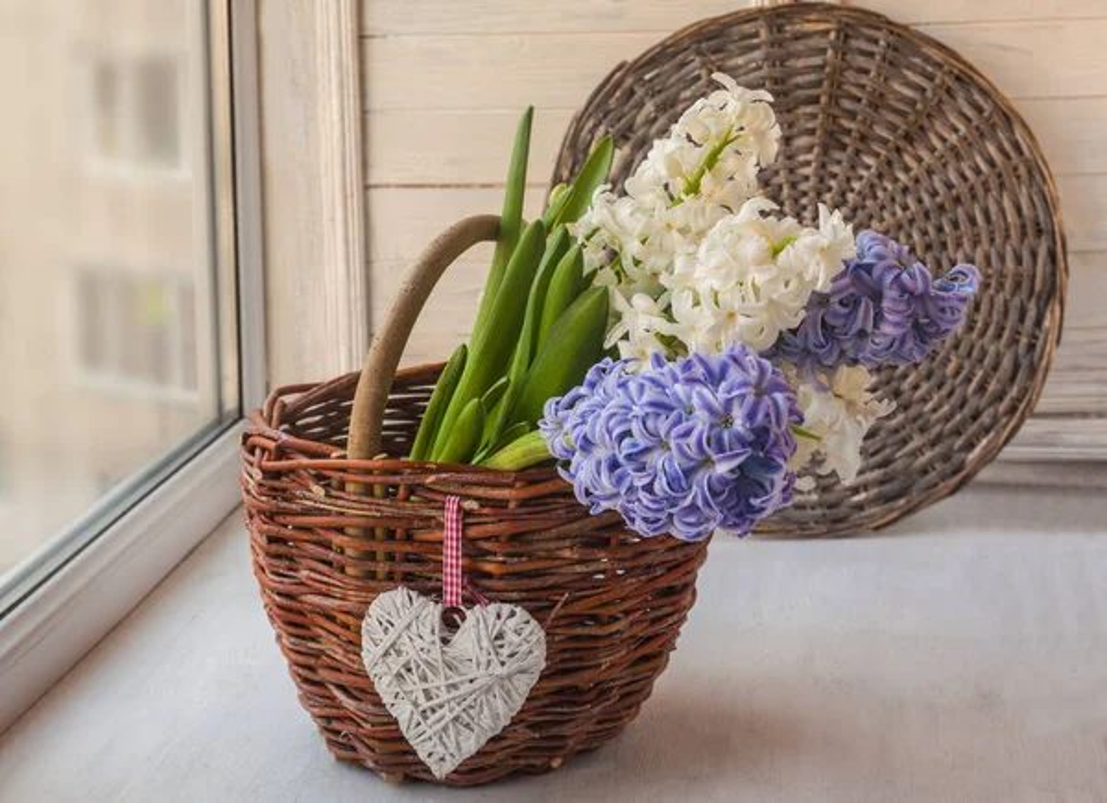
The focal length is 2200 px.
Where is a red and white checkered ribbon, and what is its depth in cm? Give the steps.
Location: (454, 558)
Endpoints: (451, 497), (458, 606)
Apparent span = √((458 − 451)² + (606 − 497)²) = 109 px
Actual span ≈ 5.4 cm
Depth = focal length × actual span / apparent span = 2200 × 5.4 / 109 = 109.0 cm
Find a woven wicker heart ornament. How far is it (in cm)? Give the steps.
Location: (451, 672)
Endpoints: (362, 641), (526, 696)
Apparent span = √((526 − 362)² + (696 − 641)²) = 173 px
Actual span ≈ 8.5 cm
Depth = focal length × actual span / apparent span = 2200 × 8.5 / 173 = 108.1 cm
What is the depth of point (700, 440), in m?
0.963
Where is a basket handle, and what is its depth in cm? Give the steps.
Location: (403, 329)
Endpoints: (347, 455), (475, 215)
Apparent span = √((475 − 347)² + (455 − 215)²) = 272 px
Actual span ≈ 13.6 cm
Depth = focal length × actual span / apparent span = 2200 × 13.6 / 272 = 110.0 cm
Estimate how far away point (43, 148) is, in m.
1.355
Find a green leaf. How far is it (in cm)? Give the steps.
Location: (497, 329)
Endpoints: (440, 458), (543, 226)
Apparent span = √((543 − 440)² + (458 − 226)²) = 254 px
Actual span ≈ 13.5 cm
Depth = focal length × actual span / apparent span = 2200 × 13.5 / 254 = 116.9 cm
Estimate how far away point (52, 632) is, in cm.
132.1
